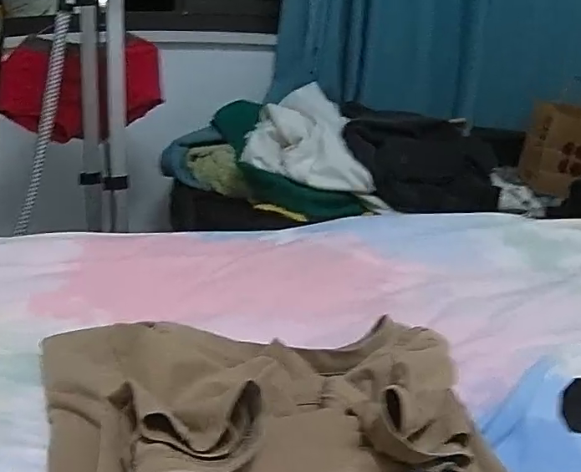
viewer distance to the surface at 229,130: 1606 millimeters
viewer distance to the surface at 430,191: 1434 millimeters
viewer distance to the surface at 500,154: 1975 millimeters
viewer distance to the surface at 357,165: 1409 millimeters
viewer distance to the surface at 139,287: 580 millimeters
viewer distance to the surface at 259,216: 1401 millimeters
